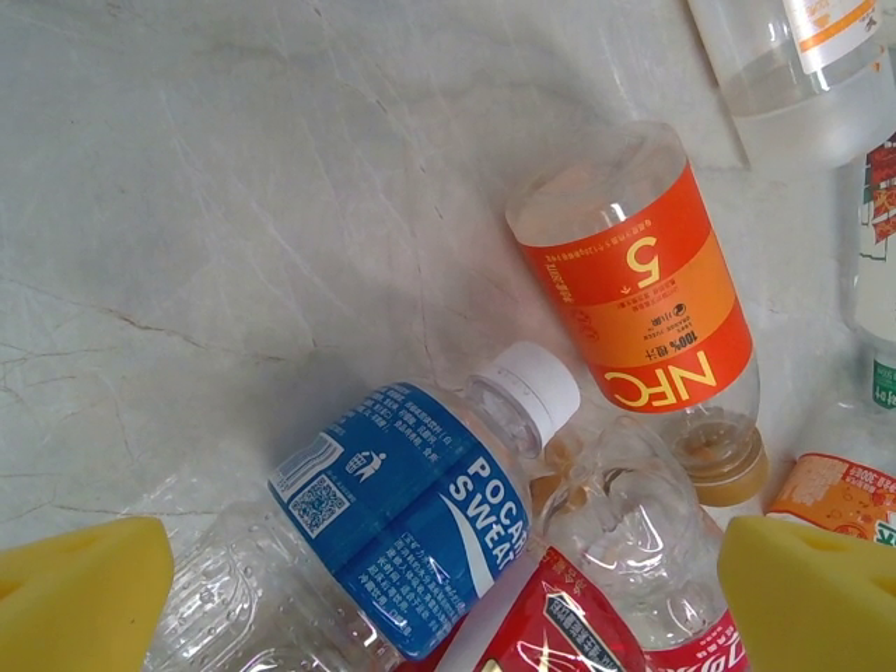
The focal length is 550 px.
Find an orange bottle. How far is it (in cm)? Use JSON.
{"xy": [611, 227], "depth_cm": 15.9}
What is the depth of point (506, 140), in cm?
20.1
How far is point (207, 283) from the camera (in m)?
0.158
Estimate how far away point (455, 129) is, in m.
0.191
